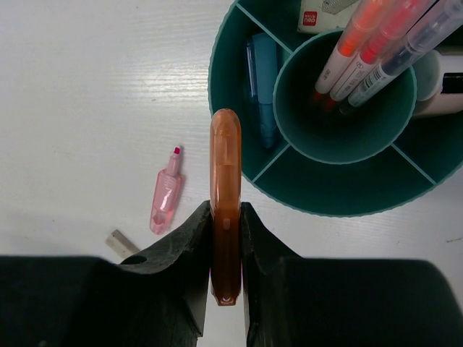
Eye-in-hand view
Q: Jaw opening for the orange marker?
A: 1.2 cm
